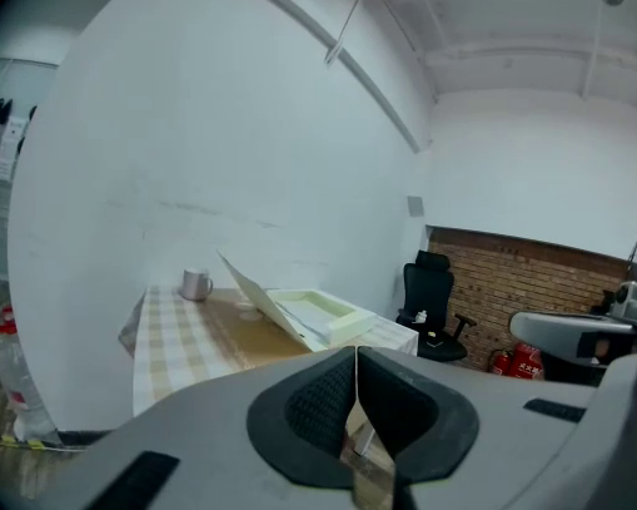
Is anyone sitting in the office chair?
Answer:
No, the chair has nobody in it.
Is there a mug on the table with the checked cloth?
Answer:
Yes, there is.
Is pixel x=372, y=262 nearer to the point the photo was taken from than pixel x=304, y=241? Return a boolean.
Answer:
false
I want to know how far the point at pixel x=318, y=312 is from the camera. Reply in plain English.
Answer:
That's 69cm.
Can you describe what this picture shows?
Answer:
A gripper's black fingers are in the foreground of a white-walled room, with an open pale box and a mug on a checked tablecloth, and a black office chair near a brick wall behind.
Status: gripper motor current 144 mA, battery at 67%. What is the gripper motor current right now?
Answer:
144 mA
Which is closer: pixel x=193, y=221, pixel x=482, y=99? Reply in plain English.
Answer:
Should be pixel x=193, y=221.
